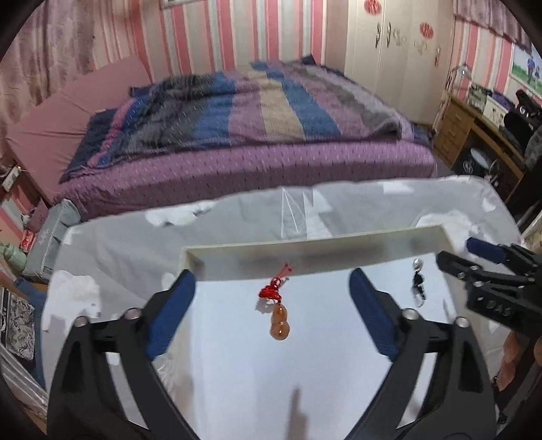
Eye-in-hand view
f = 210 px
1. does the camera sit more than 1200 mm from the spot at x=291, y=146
no
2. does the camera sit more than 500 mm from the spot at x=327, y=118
yes
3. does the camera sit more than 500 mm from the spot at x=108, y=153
yes
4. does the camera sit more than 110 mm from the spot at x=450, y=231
yes
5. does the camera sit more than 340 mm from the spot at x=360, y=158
yes
